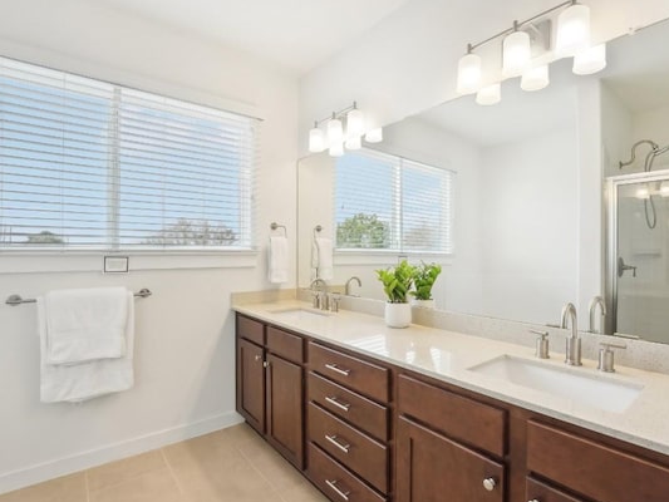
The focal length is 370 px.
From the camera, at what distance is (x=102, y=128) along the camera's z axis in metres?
2.21

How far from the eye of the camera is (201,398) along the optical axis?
8.39 feet

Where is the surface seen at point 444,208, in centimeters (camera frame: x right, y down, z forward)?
(61, -23, 204)

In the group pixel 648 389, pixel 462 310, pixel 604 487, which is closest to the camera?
pixel 604 487

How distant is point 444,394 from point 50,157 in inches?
90.1

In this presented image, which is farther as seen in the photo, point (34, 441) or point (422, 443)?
point (34, 441)

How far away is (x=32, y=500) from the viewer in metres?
1.88

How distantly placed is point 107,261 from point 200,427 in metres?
1.25

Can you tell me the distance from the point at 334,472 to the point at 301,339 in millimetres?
631

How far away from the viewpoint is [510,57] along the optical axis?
5.08ft

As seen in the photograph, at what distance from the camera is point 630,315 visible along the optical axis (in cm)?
133

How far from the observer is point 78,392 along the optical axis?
2.03m

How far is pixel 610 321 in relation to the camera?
1370mm

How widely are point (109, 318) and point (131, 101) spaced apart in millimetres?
1304

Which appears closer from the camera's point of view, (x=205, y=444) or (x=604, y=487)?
(x=604, y=487)

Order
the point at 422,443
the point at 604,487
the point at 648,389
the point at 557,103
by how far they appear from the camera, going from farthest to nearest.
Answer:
the point at 557,103 > the point at 422,443 > the point at 648,389 > the point at 604,487

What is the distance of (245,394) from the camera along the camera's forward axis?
2551 millimetres

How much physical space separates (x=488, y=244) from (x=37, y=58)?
99.5 inches

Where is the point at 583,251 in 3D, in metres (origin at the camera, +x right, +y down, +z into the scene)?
(0.98, 0.00, 1.45)

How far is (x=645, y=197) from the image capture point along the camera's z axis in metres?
1.30

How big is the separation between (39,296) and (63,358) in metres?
0.36

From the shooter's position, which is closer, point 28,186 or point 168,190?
point 28,186

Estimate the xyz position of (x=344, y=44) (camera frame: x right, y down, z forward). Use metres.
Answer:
(0.07, -1.40, 2.55)
